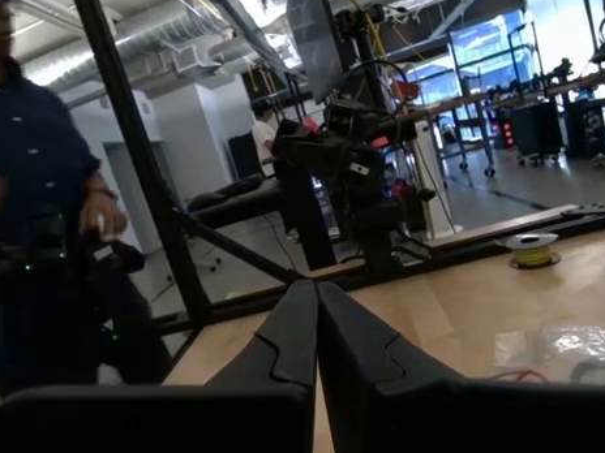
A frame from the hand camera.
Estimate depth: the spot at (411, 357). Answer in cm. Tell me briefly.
The range from the camera to the spot at (411, 357) is 6.7 cm.
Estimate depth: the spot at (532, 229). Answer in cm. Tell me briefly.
The range from the camera to the spot at (532, 229) is 76.9 cm.
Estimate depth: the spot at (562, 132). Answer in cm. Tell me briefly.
The range from the camera to the spot at (562, 132) is 461.2 cm.
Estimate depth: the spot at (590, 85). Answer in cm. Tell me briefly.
The range from the camera to the spot at (590, 85) is 424.2 cm.
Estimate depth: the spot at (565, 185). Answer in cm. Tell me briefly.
The range from the camera to the spot at (565, 185) is 374.3 cm.
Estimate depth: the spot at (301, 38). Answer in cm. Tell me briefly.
The range from the camera to the spot at (301, 38) is 130.3 cm.
